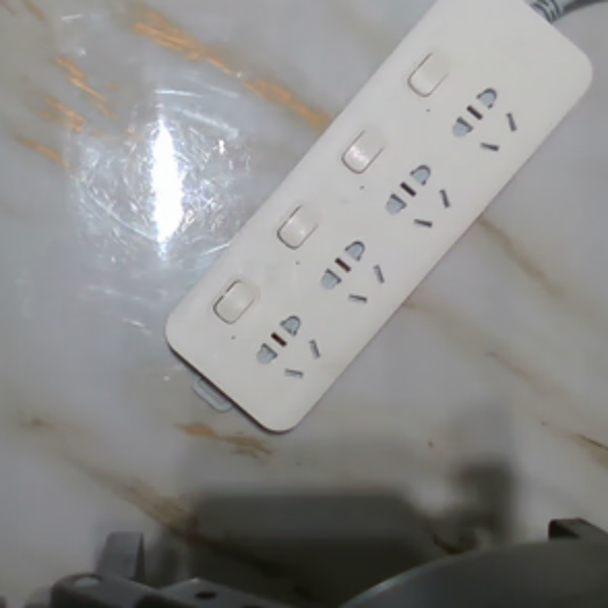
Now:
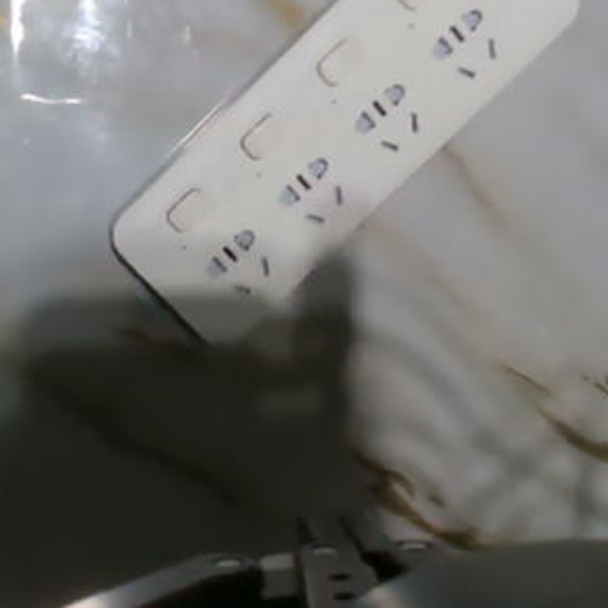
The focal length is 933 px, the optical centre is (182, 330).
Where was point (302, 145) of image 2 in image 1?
[337, 231]
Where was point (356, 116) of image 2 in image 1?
[386, 199]
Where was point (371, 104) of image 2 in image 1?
[399, 186]
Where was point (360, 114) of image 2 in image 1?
[390, 196]
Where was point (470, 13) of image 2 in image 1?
[485, 92]
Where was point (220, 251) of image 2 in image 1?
[268, 337]
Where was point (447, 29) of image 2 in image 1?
[464, 110]
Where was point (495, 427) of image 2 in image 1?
[582, 502]
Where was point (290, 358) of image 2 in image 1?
[354, 444]
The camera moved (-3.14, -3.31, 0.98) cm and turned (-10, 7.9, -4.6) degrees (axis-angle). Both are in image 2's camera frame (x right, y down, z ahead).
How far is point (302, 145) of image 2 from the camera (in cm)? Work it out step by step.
Same point in image 1: (337, 231)
Lens distortion: small
Corrected for the turn = (337, 231) rotated by (10, -7.9, 4.6) degrees = (224, 72)
Shift in x = 224 - 302 = -78 px
Pixels from centre = 224 - 182 = 42 px
Depth = (focal length * move right - pixels from centre * move ahead) / shift = (933 * (-3.14) - 42 * 0.98) / (-78) = (-2929.62 - 41.16) / (-78) = -2970.78 / (-78) = 38.1 cm
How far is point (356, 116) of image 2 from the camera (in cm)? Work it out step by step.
Same point in image 1: (386, 199)
Lens distortion: small
Corrected for the turn = (386, 199) rotated by (10, -7.9, 4.6) degrees = (276, 44)
Shift in x = 276 - 356 = -80 px
Pixels from centre = 276 - 182 = 94 px
Depth = (focal length * move right - pixels from centre * move ahead) / shift = (933 * (-3.14) - 94 * 0.98) / (-80) = (-2929.62 - 92.12) / (-80) = -3021.74 / (-80) = 37.8 cm
